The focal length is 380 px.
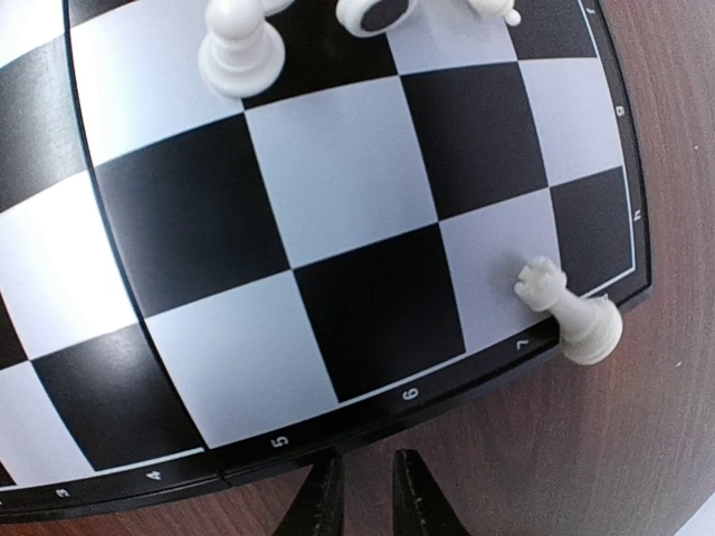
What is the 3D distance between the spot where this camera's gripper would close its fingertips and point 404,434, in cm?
1.6

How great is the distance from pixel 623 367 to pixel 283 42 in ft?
0.532

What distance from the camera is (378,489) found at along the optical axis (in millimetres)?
105

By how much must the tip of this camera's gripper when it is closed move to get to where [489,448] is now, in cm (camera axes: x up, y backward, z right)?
(-0.8, -2.2, 4.1)

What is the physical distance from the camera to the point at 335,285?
7.4 cm

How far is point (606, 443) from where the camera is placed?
0.134 meters

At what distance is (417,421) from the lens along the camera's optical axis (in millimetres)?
84

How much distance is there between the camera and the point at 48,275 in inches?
2.32

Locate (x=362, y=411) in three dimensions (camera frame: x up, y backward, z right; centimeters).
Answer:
(-3.2, -8.0, 0.0)

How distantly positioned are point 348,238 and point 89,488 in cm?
9.0

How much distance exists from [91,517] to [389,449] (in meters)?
0.103

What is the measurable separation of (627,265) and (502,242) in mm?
51

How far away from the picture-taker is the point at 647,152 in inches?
4.45

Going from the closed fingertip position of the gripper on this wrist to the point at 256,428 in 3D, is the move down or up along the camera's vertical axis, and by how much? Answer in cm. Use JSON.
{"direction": "up", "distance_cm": 1.9}

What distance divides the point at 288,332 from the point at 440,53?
6.7 centimetres

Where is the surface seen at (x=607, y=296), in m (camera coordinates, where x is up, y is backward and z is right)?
(-0.009, -0.095, 0.072)

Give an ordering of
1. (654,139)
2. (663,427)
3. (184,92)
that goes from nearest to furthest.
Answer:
(184,92) → (654,139) → (663,427)

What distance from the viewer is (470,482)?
11.5 centimetres

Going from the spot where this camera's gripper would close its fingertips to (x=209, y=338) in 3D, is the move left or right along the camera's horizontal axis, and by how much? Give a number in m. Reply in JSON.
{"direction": "left", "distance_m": 0.032}

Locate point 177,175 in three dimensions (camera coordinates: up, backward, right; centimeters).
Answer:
(1.6, -6.3, -3.4)

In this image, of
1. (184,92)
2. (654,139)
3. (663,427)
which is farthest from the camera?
(663,427)

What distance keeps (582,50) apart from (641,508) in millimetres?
267

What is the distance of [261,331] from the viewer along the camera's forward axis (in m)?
0.072

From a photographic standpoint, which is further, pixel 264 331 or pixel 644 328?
pixel 644 328

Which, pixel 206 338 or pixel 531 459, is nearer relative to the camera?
pixel 206 338

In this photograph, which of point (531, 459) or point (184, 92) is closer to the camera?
point (184, 92)

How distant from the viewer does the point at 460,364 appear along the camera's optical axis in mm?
84
